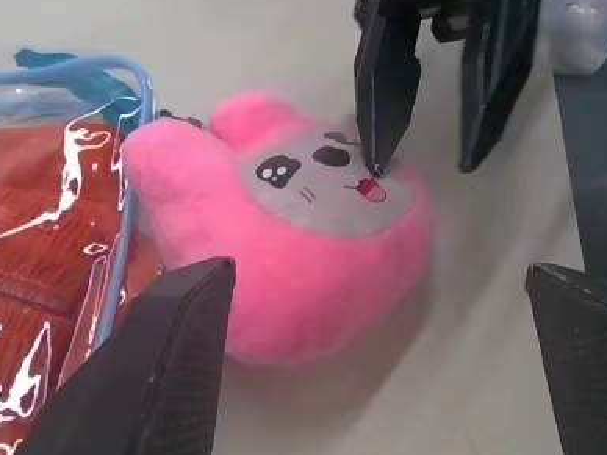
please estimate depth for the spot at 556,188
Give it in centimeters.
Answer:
Maybe 25.9 cm.
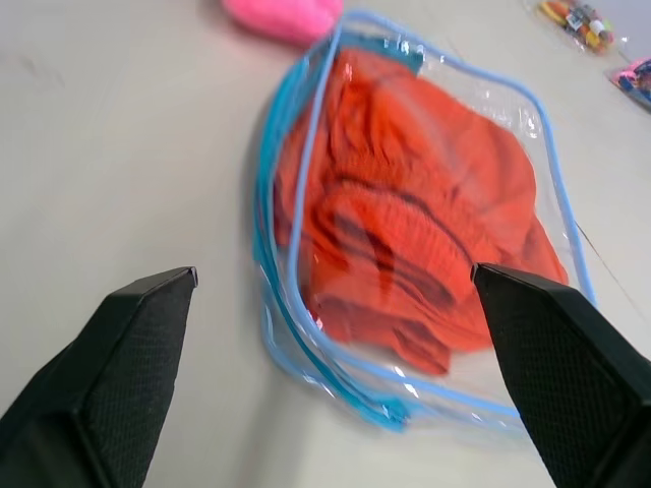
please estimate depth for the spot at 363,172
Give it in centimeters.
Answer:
Maybe 19.8 cm.
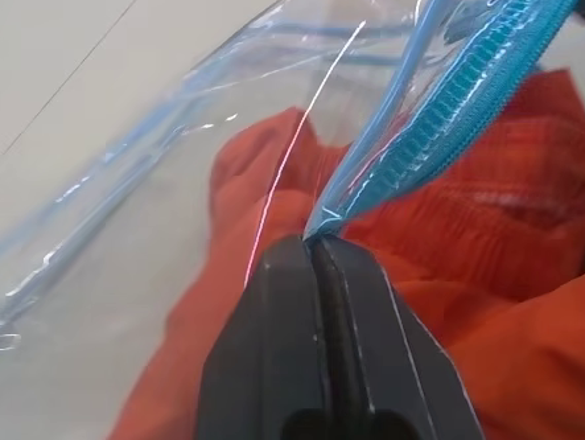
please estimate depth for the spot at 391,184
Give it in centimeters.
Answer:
Maybe 9.4 cm.
